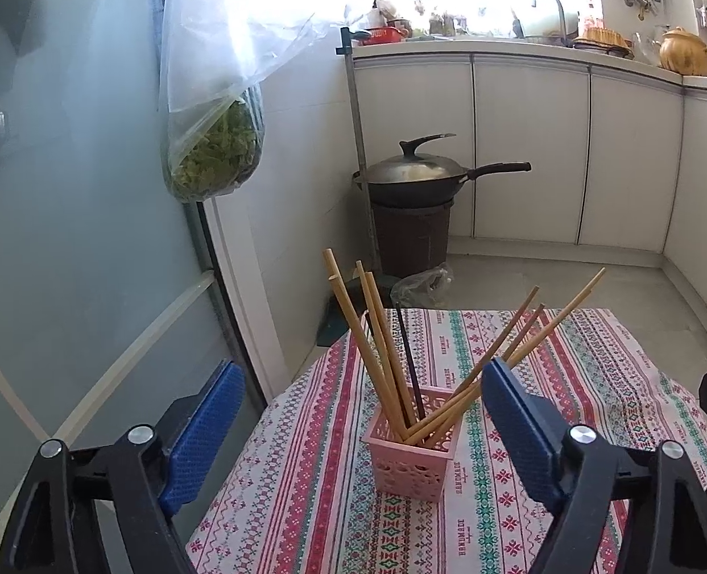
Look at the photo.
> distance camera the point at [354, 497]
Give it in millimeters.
approximately 315 millimeters
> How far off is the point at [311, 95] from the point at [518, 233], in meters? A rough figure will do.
approximately 0.84 meters
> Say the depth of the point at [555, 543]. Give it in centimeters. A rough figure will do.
approximately 4 centimeters
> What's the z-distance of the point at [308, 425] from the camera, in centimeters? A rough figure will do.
approximately 41 centimeters
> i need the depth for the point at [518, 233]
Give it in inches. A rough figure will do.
approximately 45 inches
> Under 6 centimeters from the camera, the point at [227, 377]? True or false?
false
